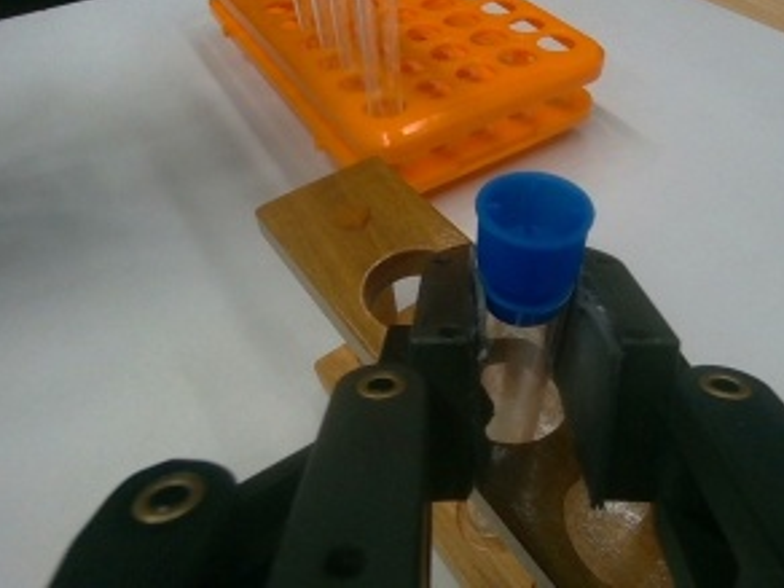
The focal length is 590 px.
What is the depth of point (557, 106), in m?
0.28
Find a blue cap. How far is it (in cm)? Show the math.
Pixel: (535, 208)
Edges: (534, 173), (534, 323)
Span in the image = 323 − 173 = 150 px
Real span ≈ 2.1 cm
Distance = focal length × real span / span in the image = 590 × 2.1 / 150 = 8.3 cm
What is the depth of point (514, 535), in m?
0.09
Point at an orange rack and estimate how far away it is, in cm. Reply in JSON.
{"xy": [498, 63], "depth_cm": 25.8}
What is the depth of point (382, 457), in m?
0.06
